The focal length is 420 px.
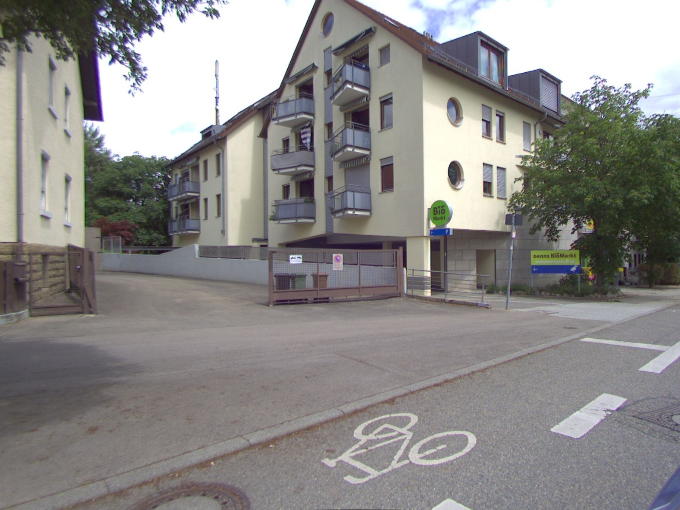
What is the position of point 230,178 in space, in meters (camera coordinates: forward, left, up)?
(28.75, 7.37, 4.96)

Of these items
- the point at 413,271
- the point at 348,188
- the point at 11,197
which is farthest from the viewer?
the point at 348,188

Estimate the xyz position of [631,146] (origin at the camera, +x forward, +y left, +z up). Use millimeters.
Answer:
(16403, -11761, 4198)

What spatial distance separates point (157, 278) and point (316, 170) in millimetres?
9616

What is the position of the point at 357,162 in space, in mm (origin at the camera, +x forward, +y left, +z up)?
(20381, -844, 4283)

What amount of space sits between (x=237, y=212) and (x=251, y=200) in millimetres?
1325

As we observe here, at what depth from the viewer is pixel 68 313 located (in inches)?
428

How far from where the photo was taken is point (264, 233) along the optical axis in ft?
99.1

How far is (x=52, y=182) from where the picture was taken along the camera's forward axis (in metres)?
13.0

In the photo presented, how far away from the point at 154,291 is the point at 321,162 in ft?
36.2

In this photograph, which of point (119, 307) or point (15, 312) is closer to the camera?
point (15, 312)

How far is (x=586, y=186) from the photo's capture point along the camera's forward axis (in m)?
16.2

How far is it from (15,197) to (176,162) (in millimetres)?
27960

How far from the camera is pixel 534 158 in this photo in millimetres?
22452

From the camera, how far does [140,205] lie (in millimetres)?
35992

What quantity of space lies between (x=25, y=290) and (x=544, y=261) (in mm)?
18517

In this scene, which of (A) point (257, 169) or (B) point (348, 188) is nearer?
(B) point (348, 188)

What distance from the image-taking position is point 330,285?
16548mm

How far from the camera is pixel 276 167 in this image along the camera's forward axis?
23.9m

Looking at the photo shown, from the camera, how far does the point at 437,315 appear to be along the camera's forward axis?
10.9 m

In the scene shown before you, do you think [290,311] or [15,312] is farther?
[290,311]

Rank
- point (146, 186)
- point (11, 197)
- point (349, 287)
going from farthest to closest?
point (146, 186) > point (349, 287) > point (11, 197)

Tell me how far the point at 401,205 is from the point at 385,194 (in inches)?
42.9
